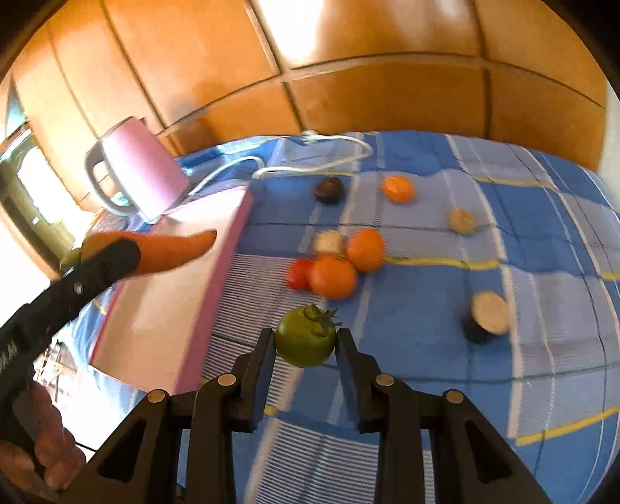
Operator: How far is the pink electric kettle located at (135,175) located from the red tomato located at (298,273)? Use a full sentence.
Robot: Measured in 3D, the distance from the pink electric kettle located at (135,175) to the red tomato located at (298,273) is 0.412 m.
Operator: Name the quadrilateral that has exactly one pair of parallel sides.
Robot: A trapezoid (trapezium)
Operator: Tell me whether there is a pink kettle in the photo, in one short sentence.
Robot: Yes, there is a pink kettle on the left.
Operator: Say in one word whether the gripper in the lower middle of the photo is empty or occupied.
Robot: Occupied
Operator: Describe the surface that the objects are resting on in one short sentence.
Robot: The objects are on a surface covered with a blue, white and yellow patterned cloth.
Operator: Estimate the distance that separates pixel (273,277) and the dark fruit located at (329,189). Use a full sentence.
Robot: The 3D distance between pixel (273,277) and the dark fruit located at (329,189) comes to 0.132 m.
